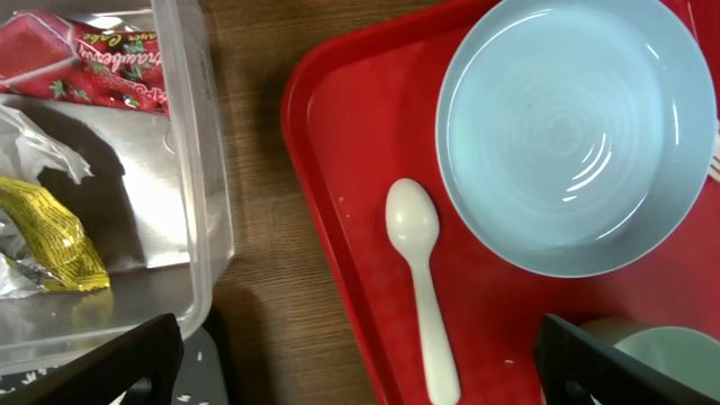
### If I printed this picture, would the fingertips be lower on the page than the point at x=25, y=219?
Yes.

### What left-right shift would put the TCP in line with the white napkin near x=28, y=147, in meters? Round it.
0.18 meters to the left.

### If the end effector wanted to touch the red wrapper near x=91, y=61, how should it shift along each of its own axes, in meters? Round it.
0.14 meters to the left, 0.06 meters up, 0.14 meters forward.

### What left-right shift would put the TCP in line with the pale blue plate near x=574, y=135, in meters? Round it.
0.15 meters to the right.

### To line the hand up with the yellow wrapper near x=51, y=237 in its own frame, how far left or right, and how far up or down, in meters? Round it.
0.17 meters to the left, 0.03 meters down.

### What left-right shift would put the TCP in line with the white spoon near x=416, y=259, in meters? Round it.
0.04 meters to the right.

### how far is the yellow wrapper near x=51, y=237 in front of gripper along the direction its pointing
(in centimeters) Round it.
About 9 centimeters.

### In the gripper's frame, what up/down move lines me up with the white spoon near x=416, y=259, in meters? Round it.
0.07 meters down.

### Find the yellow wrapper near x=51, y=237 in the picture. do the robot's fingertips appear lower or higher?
Lower.

